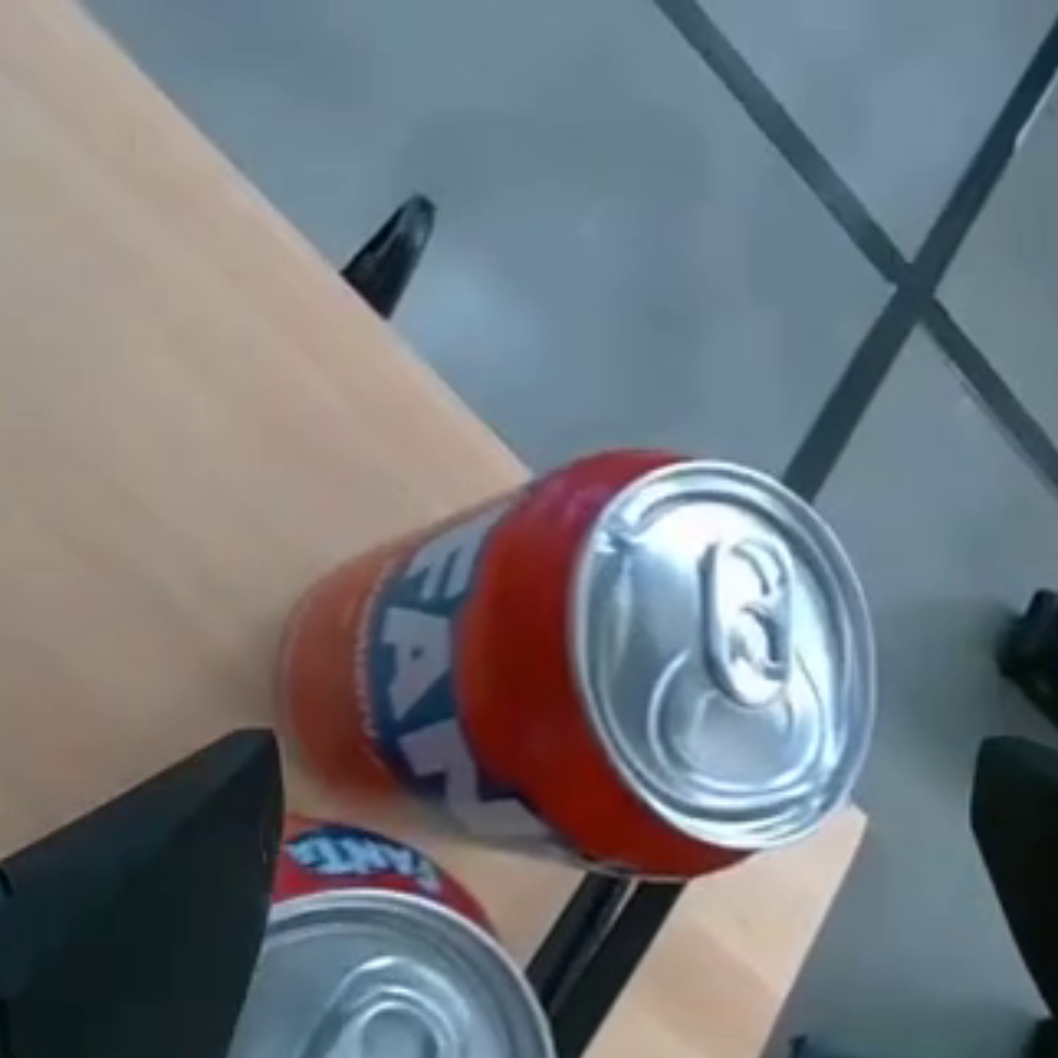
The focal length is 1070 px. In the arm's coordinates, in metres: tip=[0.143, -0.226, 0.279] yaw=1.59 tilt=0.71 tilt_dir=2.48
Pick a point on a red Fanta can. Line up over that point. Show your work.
Red Fanta can: pixel (583, 662)
Going straight down, the gripper lands at: (468, 773)
Error right in the picture: about 0.005 m
Error up in the picture: about 0.014 m
Picture right, in the arm's axes = (cos(yaw), sin(yaw)) = (cos(1.59), sin(1.59)) = (-0.019, 1.000)
Picture up, in the arm's axes = (-sin(yaw), cos(yaw)) = (-1.000, -0.019)
Move = error right * picture right + error up * picture up = 0.005 * (-0.019, 1.000) + 0.014 * (-1.000, -0.019) = (-0.014, 0.005) m
Target = tip + move = (0.143, -0.226) + (-0.014, 0.005) = (0.129, -0.221) m
Length of the move = sqrt((-0.014)^2 + 0.005^2) = 0.015 m
Lined up before the move (within 0.02 m)? 0.015 < 0.02, so yes
